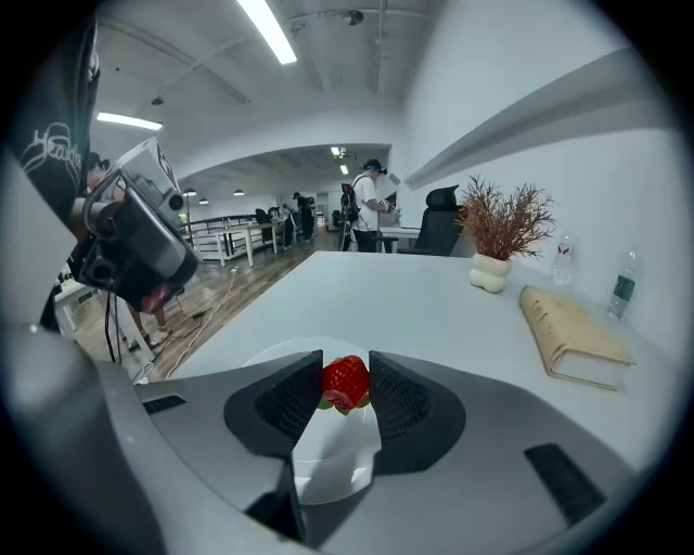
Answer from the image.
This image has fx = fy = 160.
Operator: How far is the red strawberry at (344, 382) from where the picture was taken?
[a] 0.355 metres [b] 0.671 metres [c] 0.187 metres [d] 0.099 metres
Robot: [d]
Operator: What is the distance between the camera and point (307, 339)?
[a] 0.187 metres [b] 0.042 metres [c] 0.114 metres [d] 0.069 metres
Robot: [a]
Operator: Please determine how far apart the red strawberry at (344, 382) and point (377, 322) are.
[a] 0.069 metres [b] 0.149 metres
Robot: [b]
Operator: Work out how far point (348, 287) is from the camera's viewpoint.
[a] 0.251 metres [b] 0.353 metres
Robot: [b]
Operator: What's the camera's distance to point (219, 157)?
[a] 2.440 metres [b] 1.254 metres
Robot: [a]
Operator: which is nearer, point (377, 322) or point (447, 209)
[a] point (377, 322) [b] point (447, 209)
Robot: [a]
Operator: Who is nearer to the camera, point (356, 384) or point (471, 172)?
[a] point (471, 172) [b] point (356, 384)
Robot: [b]
